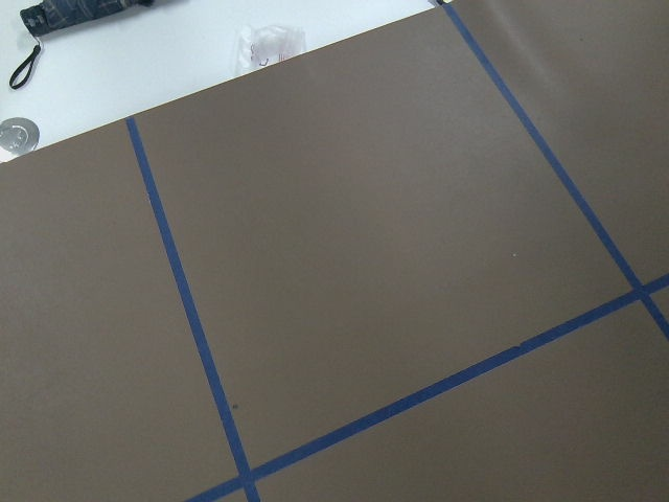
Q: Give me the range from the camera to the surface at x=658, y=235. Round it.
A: about 19 in
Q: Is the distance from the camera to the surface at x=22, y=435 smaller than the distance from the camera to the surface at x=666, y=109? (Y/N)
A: Y
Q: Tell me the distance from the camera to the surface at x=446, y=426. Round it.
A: about 17 in
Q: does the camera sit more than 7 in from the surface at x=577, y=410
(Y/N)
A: Y
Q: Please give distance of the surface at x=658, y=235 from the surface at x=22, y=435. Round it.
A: about 25 in
